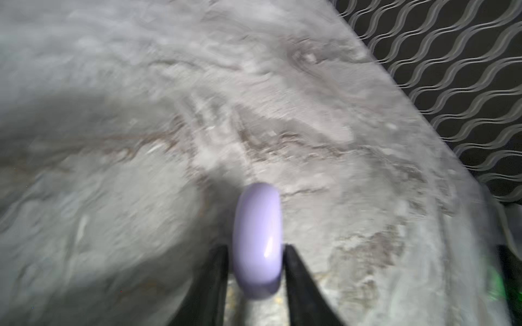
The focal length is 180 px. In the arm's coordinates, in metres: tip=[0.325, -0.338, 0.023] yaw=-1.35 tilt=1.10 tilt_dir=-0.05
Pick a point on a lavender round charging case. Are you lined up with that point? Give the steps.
Lavender round charging case: pixel (257, 243)
Spot straight below the gripper: (255, 257)
Gap right in the image ~ -0.013 m
Gap up in the image ~ 0.002 m
Image right, in the arm's axes = (cos(yaw), sin(yaw)) = (cos(-1.35), sin(-1.35)) = (0.219, -0.976)
Image up, in the arm's axes = (-sin(yaw), cos(yaw)) = (0.976, 0.219)
Move = gap right * image right + gap up * image up = -0.013 * (0.219, -0.976) + 0.002 * (0.976, 0.219) = (-0.001, 0.013) m
New position = tip + move = (0.325, -0.338) + (-0.001, 0.013) = (0.324, -0.325) m
Length of the move = sqrt((-0.001)**2 + 0.013**2) = 0.013 m
Lined up (within 0.02 m)? 0.013 < 0.02, so yes
